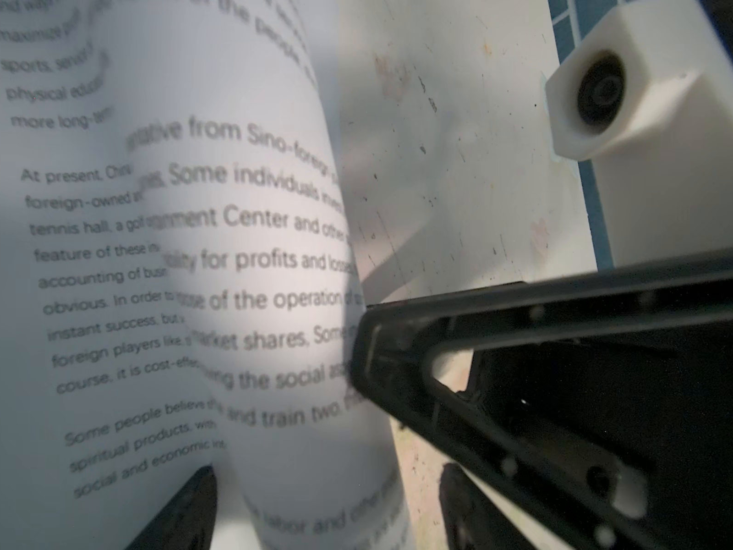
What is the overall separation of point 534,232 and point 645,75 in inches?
9.46

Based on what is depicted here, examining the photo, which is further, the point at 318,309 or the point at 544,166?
the point at 544,166

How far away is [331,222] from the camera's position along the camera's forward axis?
77 mm

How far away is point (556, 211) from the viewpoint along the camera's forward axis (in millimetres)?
346

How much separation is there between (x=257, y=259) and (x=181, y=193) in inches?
0.79

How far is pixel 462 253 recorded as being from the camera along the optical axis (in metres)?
0.210

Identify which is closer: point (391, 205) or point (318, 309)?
point (318, 309)

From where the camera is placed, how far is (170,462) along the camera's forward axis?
0.265 feet

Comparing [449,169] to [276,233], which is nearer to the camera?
[276,233]

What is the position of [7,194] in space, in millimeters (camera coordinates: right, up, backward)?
(-88, 19, -65)

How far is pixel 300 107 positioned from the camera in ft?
0.240

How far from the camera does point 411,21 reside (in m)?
0.197

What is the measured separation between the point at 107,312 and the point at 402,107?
0.169m

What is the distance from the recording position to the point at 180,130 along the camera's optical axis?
60 mm

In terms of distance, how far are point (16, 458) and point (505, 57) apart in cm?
37.0

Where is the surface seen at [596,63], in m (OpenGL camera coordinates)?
(0.055, 0.048, -0.088)

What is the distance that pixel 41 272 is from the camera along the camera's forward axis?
6.7 cm

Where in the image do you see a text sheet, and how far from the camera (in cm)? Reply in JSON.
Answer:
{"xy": [231, 261], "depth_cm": 6.2}
